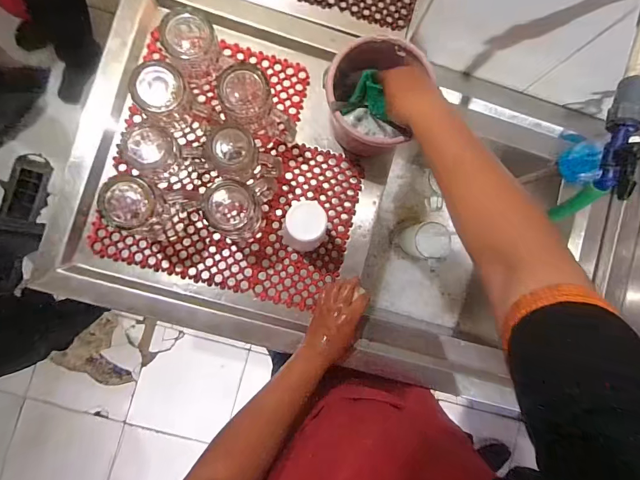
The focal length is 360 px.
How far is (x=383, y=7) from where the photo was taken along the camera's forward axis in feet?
2.285

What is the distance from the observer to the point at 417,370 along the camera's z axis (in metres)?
0.668

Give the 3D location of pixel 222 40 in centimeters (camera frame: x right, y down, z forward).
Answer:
(-18.2, -37.2, 66.3)

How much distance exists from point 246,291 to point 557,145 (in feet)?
2.288

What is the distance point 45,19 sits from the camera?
4.035ft

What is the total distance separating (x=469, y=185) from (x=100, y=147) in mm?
609

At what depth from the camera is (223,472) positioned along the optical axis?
458mm

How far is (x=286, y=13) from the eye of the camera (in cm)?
68.8

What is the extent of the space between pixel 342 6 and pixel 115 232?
604 millimetres

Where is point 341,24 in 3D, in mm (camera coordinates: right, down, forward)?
(42, -416, 688)

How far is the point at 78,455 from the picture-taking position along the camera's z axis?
1492 mm

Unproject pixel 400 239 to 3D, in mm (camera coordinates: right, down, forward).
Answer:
(224, -1, 994)

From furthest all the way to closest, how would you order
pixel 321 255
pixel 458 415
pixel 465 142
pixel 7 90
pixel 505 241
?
pixel 7 90
pixel 458 415
pixel 321 255
pixel 465 142
pixel 505 241

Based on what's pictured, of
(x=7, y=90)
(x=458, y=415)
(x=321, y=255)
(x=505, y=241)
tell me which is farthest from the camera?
(x=7, y=90)

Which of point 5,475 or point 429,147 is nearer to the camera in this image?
point 429,147

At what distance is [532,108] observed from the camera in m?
0.732

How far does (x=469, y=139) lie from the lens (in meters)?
0.439

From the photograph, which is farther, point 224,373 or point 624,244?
point 224,373

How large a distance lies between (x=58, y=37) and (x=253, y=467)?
157.3 cm

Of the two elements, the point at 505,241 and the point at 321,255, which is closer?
the point at 505,241

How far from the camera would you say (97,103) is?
62.6cm

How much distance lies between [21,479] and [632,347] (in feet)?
6.897

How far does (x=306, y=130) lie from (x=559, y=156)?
528mm
